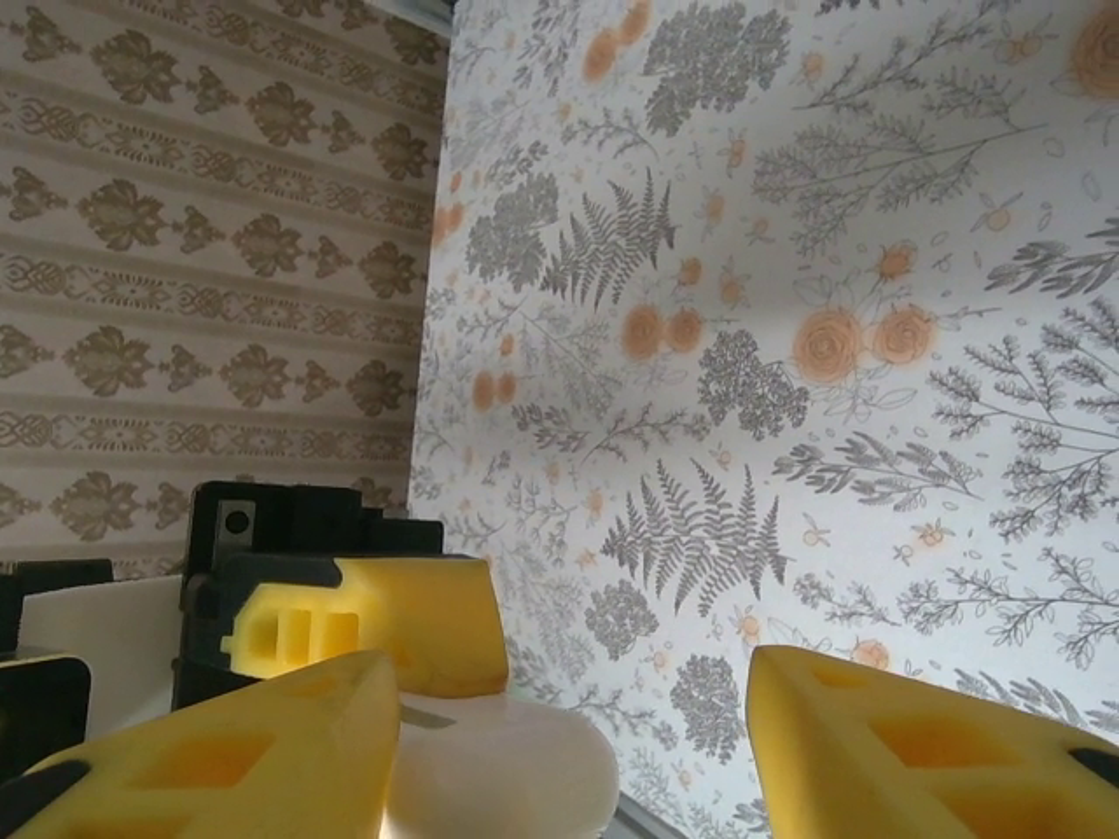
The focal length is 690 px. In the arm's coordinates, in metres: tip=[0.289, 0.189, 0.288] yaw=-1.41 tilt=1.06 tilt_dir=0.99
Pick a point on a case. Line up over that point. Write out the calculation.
Case: at (507, 771)
Going straight down, the gripper lands: right of the picture
Offset right in the picture ≈ -0.005 m
Offset up in the picture ≈ -0.012 m
Picture right, in the arm's axes = (cos(yaw), sin(yaw)) = (cos(-1.41), sin(-1.41)) = (0.160, -0.987)
Picture up, in the arm's axes = (-sin(yaw), cos(yaw)) = (0.987, 0.160)
Move = offset right × picture right + offset up × picture up = -0.005 × (0.160, -0.987) + (-0.012) × (0.987, 0.160) = (-0.013, 0.003) m
Goal = tip + move = (0.289, 0.189) + (-0.013, 0.003) = (0.276, 0.192) m
Distance to move = √((-0.013)² + 0.003²) = 0.013 m
Already lined up (within 0.02 m)? 0.013 < 0.02, so yes
